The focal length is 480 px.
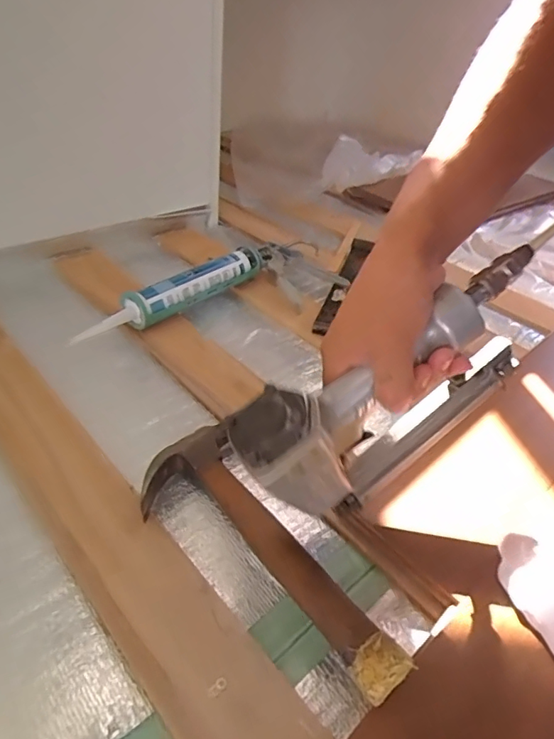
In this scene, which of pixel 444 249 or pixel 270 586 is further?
pixel 270 586

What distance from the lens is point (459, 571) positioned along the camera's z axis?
0.405 m

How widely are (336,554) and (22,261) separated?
2.069 ft

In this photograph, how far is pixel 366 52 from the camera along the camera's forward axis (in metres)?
1.278

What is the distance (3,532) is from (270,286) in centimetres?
100.2

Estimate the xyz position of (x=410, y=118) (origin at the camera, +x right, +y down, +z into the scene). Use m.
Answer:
(0.417, -0.781, 1.495)

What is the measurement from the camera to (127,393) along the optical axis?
0.576 meters

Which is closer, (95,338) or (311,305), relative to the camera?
(95,338)

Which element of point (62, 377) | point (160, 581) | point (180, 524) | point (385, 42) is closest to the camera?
point (160, 581)

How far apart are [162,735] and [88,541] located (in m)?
0.160

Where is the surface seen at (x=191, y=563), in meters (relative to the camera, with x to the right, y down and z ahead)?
(-0.074, 0.168, 0.415)

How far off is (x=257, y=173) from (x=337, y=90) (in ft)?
1.116

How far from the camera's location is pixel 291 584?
377 mm

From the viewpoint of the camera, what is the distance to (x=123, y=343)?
0.630 m

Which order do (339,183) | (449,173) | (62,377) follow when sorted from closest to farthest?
(449,173) → (62,377) → (339,183)

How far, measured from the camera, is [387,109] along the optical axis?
4.689ft

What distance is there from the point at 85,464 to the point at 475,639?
0.382 metres

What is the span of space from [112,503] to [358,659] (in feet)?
0.833

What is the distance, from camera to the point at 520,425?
545 mm

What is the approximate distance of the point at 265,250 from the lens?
82.0 centimetres

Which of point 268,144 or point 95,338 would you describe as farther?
point 268,144

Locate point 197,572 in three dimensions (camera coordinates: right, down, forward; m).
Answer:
(-0.068, 0.173, 0.410)

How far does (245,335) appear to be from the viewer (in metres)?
0.703
